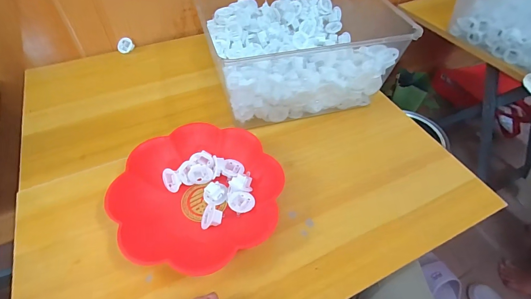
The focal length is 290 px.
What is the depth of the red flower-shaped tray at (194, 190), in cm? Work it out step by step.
Edge pixels: (105, 192), (281, 192)
Real size: about 22.3 cm
Size in the image = 281 - 105 = 176 px
Depth = focal length * real size / size in the image = 290 * 22.3 / 176 = 36.7 cm
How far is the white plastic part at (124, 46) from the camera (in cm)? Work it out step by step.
Edge pixels: (117, 45), (135, 45)
Real size: about 3.8 cm
Size in the image = 135 - 117 = 18 px
Depth = focal length * real size / size in the image = 290 * 3.8 / 18 = 61.2 cm
